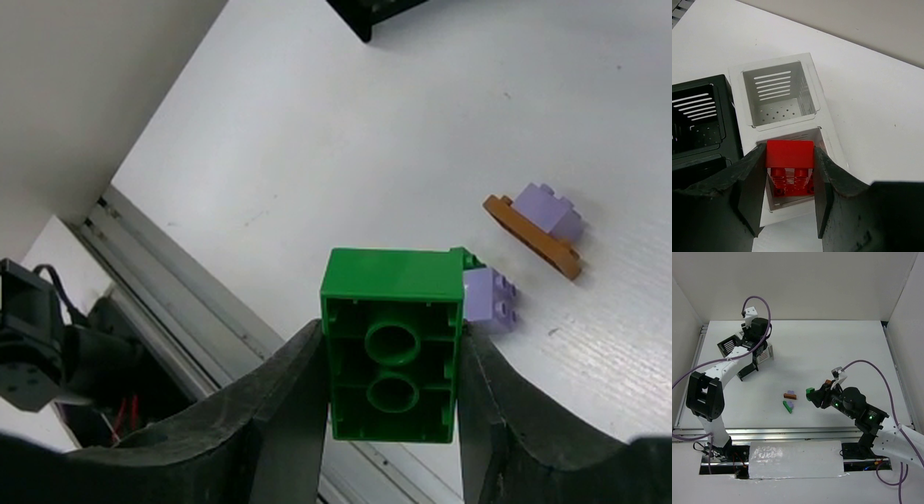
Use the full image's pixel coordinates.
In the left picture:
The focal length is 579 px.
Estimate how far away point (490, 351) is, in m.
0.116
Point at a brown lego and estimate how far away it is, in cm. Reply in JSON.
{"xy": [531, 235], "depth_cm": 33.0}
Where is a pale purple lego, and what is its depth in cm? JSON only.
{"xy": [550, 210], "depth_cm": 33.0}
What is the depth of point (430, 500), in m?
0.344
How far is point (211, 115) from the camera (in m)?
0.607
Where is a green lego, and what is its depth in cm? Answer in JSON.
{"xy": [393, 296], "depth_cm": 12.8}
